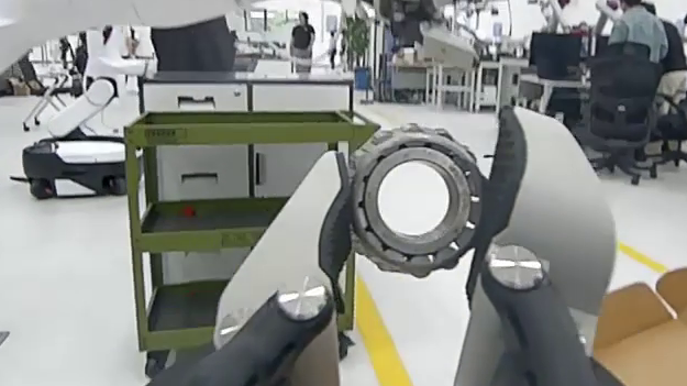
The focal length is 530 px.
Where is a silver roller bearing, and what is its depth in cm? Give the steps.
Position in the image: (421, 254)
Edge pixels: (417, 127), (417, 276)
Apparent size = 276 − 127 = 149 px
Real size ≈ 3.4 cm
Depth = focal length × real size ÷ apparent size = 530 × 3.4 ÷ 149 = 12.1 cm
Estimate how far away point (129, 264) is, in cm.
230.4
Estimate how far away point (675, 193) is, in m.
3.35
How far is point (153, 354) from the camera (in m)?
1.55
